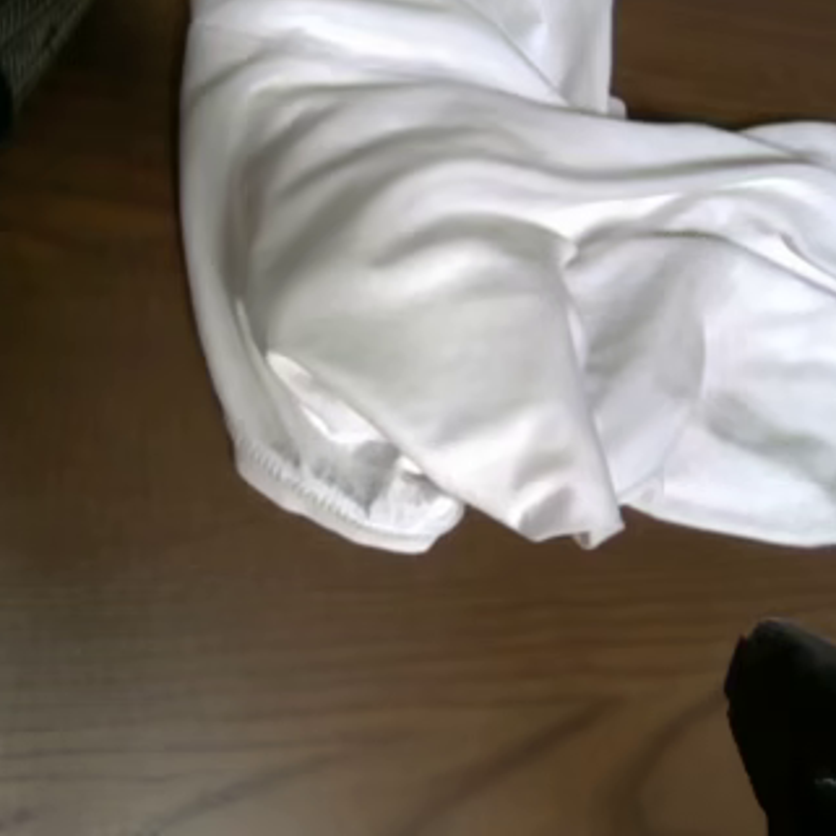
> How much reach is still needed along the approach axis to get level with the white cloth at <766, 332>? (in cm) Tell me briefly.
The approach depth from the fingertips to the white cloth at <766, 332> is about 26.7 centimetres.
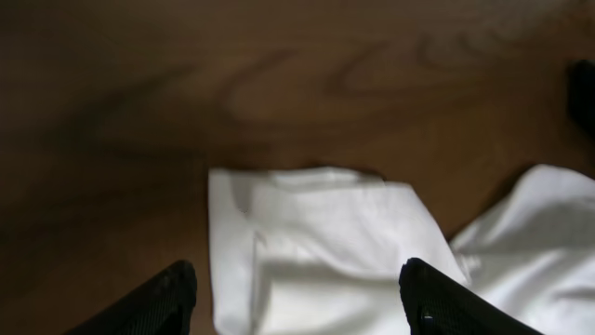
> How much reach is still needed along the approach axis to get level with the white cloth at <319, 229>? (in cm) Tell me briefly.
The approach depth from the fingertips to the white cloth at <319, 229> is about 9.5 centimetres.
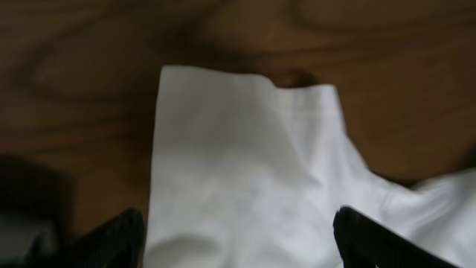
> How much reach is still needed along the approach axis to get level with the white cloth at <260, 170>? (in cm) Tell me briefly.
The approach depth from the fingertips to the white cloth at <260, 170> is about 7.3 centimetres.
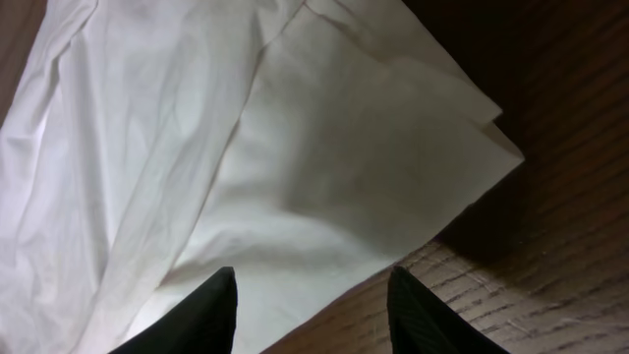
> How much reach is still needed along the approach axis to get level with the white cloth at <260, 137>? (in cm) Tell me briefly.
The approach depth from the fingertips to the white cloth at <260, 137> is about 6.9 centimetres.
